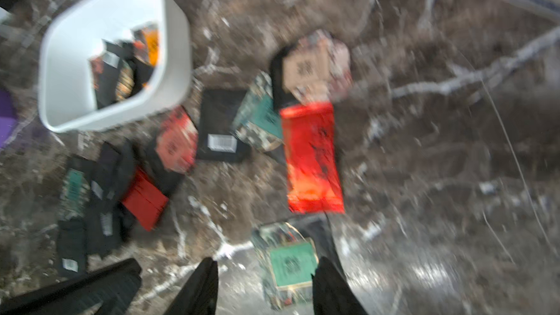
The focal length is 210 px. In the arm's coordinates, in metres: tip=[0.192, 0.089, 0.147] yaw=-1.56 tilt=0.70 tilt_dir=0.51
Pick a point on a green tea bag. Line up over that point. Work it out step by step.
Green tea bag: at (291, 265)
Where the gripper would land: (312, 213)
Offset right in the picture ~ -0.023 m
Offset up in the picture ~ -0.050 m
Picture right, in the arm's axes = (cos(yaw), sin(yaw)) = (cos(-1.56), sin(-1.56)) = (0.011, -1.000)
Picture up, in the arm's axes = (-sin(yaw), cos(yaw)) = (1.000, 0.011)
Move = offset right * picture right + offset up * picture up = -0.023 * (0.011, -1.000) + (-0.050) * (1.000, 0.011) = (-0.050, 0.022) m
New position = tip + move = (0.192, 0.089) + (-0.050, 0.022) = (0.142, 0.111) m
Distance to move = sqrt((-0.050)**2 + 0.022**2) = 0.055 m
Lined up to begin with (within 0.02 m)? 0.055 >= 0.02, so no
